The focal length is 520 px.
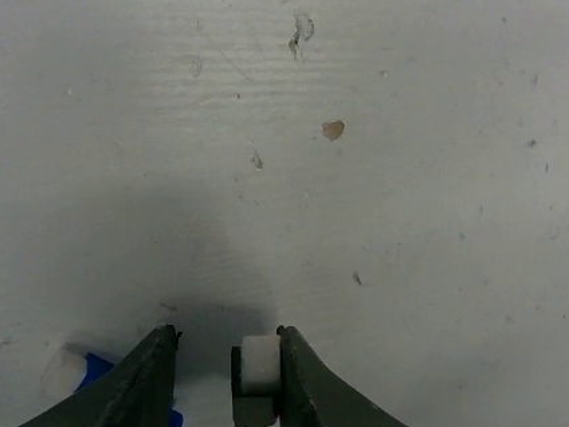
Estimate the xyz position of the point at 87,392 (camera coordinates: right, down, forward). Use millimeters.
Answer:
(-37, 33, 94)

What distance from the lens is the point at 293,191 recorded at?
15.1 centimetres

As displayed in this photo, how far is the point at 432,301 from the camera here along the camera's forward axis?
0.580ft

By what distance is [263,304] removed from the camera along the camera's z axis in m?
0.156

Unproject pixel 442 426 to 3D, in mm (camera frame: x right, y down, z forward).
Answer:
(59, 79, 192)

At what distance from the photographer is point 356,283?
0.165 meters

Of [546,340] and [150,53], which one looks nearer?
[150,53]

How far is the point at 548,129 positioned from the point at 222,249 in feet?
0.375

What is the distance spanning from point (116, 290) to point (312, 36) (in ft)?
0.283

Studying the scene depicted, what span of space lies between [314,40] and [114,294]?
0.087m

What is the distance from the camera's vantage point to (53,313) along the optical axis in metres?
0.135

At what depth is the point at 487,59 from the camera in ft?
0.532

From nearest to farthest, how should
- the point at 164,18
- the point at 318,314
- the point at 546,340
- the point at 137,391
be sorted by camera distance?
the point at 137,391
the point at 164,18
the point at 318,314
the point at 546,340

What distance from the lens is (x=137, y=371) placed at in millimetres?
105

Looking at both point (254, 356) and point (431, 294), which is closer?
point (254, 356)

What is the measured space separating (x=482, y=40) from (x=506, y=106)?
0.022 metres

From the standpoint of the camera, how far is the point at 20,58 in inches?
4.74

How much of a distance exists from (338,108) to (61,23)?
0.074 metres

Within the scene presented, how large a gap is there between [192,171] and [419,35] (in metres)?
0.075

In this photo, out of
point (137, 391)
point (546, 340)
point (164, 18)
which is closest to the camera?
point (137, 391)

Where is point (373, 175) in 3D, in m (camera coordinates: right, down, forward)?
(0.026, -0.011, 0.158)

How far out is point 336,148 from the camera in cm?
15.2

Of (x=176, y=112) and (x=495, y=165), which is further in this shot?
(x=495, y=165)
